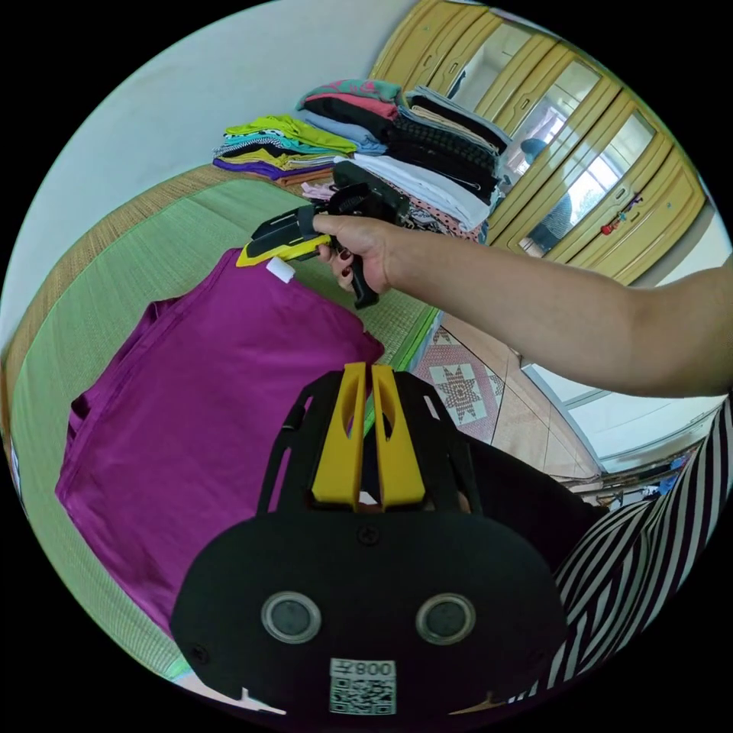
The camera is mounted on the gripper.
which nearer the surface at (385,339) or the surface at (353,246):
The surface at (353,246)
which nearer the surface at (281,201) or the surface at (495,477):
The surface at (495,477)
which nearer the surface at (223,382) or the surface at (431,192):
The surface at (223,382)
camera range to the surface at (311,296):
25.0 cm
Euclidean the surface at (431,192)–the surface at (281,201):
32.0 cm
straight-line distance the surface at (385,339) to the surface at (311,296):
11.3 cm
